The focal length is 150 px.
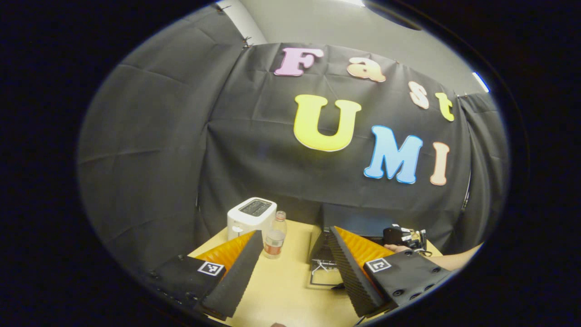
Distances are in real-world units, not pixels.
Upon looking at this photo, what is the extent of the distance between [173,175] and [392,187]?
1.198m

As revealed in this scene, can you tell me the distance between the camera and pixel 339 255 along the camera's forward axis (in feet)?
0.315

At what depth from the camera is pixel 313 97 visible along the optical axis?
2.394 ft

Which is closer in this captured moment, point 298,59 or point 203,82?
point 203,82

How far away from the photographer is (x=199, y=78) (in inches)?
22.24

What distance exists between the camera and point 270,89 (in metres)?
0.767

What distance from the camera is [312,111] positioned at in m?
0.729

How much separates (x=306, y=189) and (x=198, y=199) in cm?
77.9

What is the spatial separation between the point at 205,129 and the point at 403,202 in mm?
1322

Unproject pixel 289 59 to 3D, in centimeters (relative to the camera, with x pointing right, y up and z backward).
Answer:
(-1.6, 86.6, -76.8)

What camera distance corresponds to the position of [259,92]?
77.1cm

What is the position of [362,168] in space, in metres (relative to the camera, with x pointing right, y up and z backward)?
(0.369, -0.013, -0.694)

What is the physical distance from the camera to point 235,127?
787 mm

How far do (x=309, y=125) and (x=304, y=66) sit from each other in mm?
515

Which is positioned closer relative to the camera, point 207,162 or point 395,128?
point 395,128

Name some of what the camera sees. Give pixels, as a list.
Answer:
- table (286, 290)

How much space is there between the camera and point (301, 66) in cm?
75.1
